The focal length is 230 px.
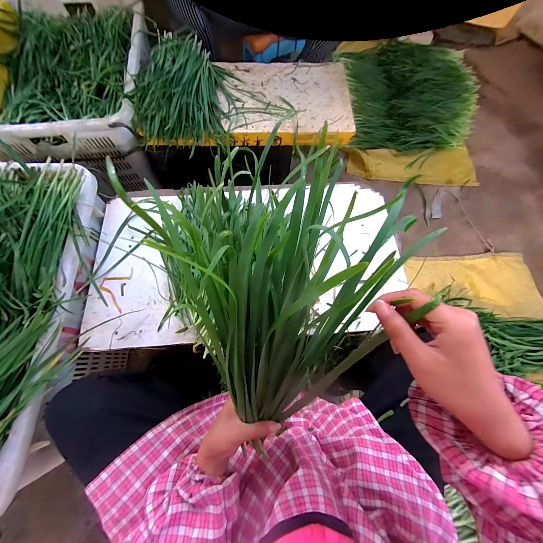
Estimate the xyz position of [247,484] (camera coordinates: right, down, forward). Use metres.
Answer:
(-0.034, 0.295, 0.318)

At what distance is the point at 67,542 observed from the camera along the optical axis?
1.798ft

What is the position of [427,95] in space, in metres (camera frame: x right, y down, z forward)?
(0.645, -0.727, 0.950)

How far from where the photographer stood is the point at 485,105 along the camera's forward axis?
1.109m

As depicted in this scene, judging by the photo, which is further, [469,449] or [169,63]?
[169,63]

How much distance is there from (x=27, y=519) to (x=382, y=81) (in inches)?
71.38

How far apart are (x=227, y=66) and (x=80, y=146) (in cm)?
51.8

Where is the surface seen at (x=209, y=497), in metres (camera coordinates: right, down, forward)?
(-0.069, 0.251, 0.255)

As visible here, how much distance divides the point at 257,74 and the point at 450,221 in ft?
2.801

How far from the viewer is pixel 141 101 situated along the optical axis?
0.626m

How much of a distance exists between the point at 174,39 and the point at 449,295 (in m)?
1.189

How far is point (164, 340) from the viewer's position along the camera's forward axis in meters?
0.475

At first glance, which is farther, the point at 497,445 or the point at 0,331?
the point at 0,331

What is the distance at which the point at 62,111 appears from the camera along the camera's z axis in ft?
2.136

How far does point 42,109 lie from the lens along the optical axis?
24.75 inches

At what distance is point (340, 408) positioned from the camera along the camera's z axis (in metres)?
0.410

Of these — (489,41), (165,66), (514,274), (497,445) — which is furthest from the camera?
(489,41)

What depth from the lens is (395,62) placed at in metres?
0.994

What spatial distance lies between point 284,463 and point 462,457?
0.772 ft

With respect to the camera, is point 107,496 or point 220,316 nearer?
point 220,316

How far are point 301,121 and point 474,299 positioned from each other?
80.9 centimetres

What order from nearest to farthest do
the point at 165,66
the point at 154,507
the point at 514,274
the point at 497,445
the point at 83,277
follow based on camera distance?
the point at 497,445
the point at 154,507
the point at 83,277
the point at 165,66
the point at 514,274

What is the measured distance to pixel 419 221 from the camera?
2.916 feet
